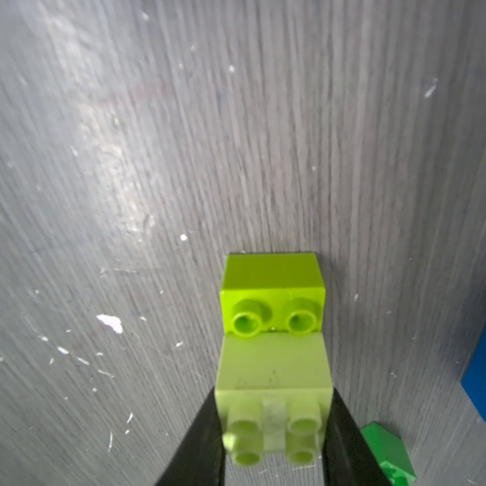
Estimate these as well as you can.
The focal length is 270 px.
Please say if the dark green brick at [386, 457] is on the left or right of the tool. right
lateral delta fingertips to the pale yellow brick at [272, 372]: left 0.3 cm
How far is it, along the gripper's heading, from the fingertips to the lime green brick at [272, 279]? 0.7 cm
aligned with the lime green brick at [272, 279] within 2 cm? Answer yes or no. no
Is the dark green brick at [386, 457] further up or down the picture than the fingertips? down
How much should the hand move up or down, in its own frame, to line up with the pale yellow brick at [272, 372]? up 2.6 cm
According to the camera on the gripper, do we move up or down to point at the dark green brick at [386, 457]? down
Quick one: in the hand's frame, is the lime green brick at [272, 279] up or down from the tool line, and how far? up 4.2 cm
